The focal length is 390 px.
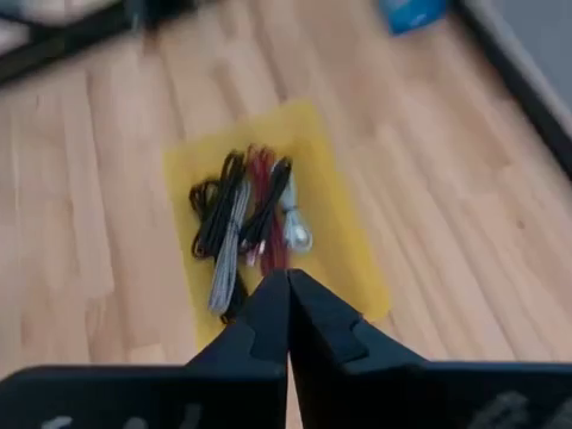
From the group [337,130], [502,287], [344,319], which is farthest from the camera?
[337,130]

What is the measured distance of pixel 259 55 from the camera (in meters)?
0.56

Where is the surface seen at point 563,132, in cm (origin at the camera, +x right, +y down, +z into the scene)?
(30.3, -9.0, 44.9)

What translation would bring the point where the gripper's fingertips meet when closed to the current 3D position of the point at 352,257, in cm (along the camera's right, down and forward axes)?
(7.2, 3.0, 33.1)

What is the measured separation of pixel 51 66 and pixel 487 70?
65.5 centimetres

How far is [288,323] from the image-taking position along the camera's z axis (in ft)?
0.25

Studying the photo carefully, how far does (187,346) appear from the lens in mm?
430

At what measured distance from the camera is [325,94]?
1.695 ft

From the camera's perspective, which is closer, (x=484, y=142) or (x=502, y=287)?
(x=502, y=287)

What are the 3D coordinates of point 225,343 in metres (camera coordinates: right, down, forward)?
(-0.010, 0.021, 0.063)

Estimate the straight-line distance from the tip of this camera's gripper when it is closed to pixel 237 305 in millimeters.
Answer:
334

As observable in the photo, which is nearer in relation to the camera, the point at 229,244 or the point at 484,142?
the point at 229,244

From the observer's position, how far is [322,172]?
18.92 inches

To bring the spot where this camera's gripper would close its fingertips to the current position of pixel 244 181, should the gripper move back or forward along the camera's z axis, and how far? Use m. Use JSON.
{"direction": "forward", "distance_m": 0.360}

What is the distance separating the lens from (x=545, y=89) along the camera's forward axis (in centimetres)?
47.1

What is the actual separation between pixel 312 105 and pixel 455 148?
0.18m

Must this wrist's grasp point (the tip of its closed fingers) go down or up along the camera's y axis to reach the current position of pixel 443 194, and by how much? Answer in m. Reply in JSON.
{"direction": "up", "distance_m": 0.041}

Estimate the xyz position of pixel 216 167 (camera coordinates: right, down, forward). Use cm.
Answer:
(-9.3, -6.2, 50.3)

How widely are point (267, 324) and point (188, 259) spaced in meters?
0.41

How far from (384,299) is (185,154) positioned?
31.3cm

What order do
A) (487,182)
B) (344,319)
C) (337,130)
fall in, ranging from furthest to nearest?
(337,130)
(487,182)
(344,319)

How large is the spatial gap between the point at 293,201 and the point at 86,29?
1.512 feet

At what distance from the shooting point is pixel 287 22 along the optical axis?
568 millimetres

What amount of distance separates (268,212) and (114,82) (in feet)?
1.14

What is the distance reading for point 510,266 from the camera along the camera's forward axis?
41.7 cm

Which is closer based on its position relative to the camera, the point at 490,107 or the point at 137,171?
the point at 490,107

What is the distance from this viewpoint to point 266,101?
20.71 inches
